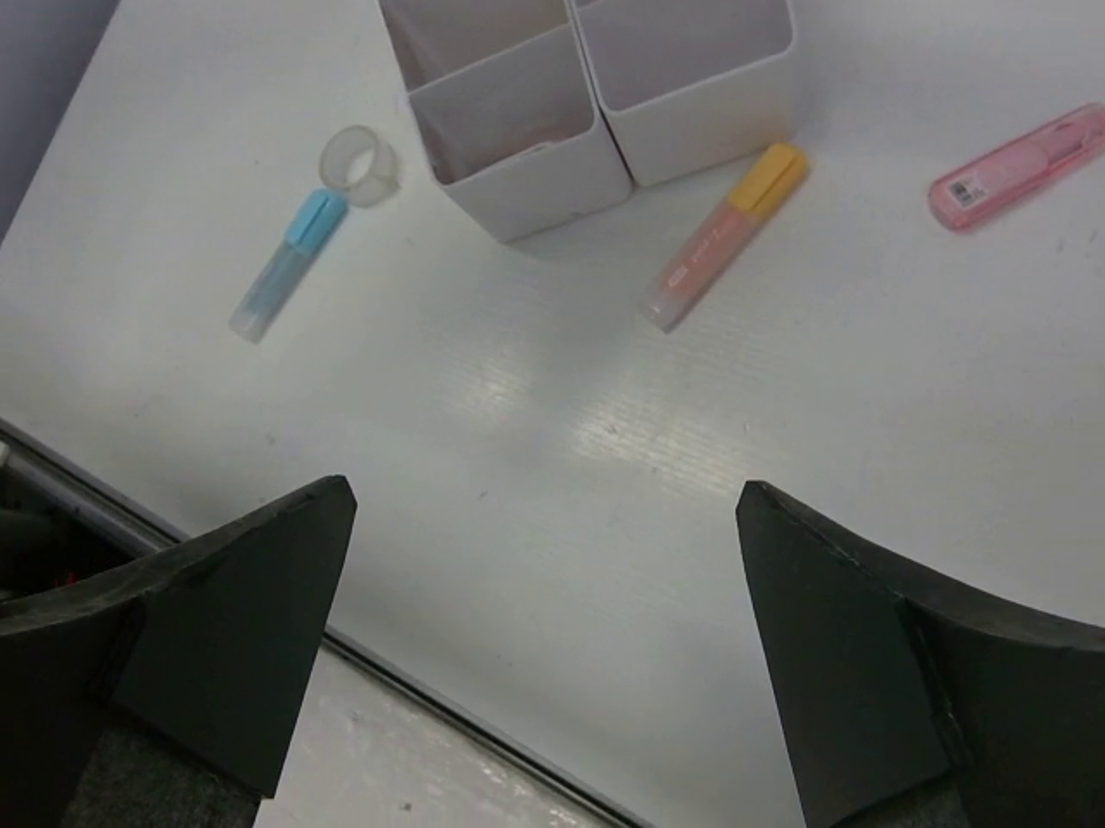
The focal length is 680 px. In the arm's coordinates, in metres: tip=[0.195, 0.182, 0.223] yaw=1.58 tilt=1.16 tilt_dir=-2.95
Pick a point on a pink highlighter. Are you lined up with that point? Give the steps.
Pink highlighter: pixel (1014, 171)
Going straight down, the gripper lands at: (714, 548)
Error right in the picture ≈ 0.150 m
Error up in the picture ≈ 0.170 m
Picture right, in the arm's axes = (cos(yaw), sin(yaw)) = (cos(1.58), sin(1.58)) = (-0.009, 1.000)
Picture up, in the arm's axes = (-sin(yaw), cos(yaw)) = (-1.000, -0.009)
Move = error right × picture right + error up × picture up = 0.150 × (-0.009, 1.000) + 0.170 × (-1.000, -0.009) = (-0.171, 0.148) m
Goal = tip + move = (0.195, 0.182) + (-0.171, 0.148) = (0.024, 0.330) m
Length of the move = √((-0.171)² + 0.148²) = 0.226 m
Lined up (within 0.02 m)? 0.226 ≥ 0.02, so no
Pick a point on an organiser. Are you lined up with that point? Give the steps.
Organiser: pixel (515, 137)
Going straight down, the gripper lands at: (714, 548)
Error right in the picture ≈ -0.095 m
Error up in the picture ≈ 0.230 m
Picture right, in the arm's axes = (cos(yaw), sin(yaw)) = (cos(1.58), sin(1.58)) = (-0.009, 1.000)
Picture up, in the arm's axes = (-sin(yaw), cos(yaw)) = (-1.000, -0.009)
Move = error right × picture right + error up × picture up = -0.095 × (-0.009, 1.000) + 0.230 × (-1.000, -0.009) = (-0.229, -0.097) m
Goal = tip + move = (0.195, 0.182) + (-0.229, -0.097) = (-0.034, 0.085) m
Length of the move = √((-0.229)² + (-0.097)²) = 0.249 m
Lined up (within 0.02 m)? 0.249 ≥ 0.02, so no
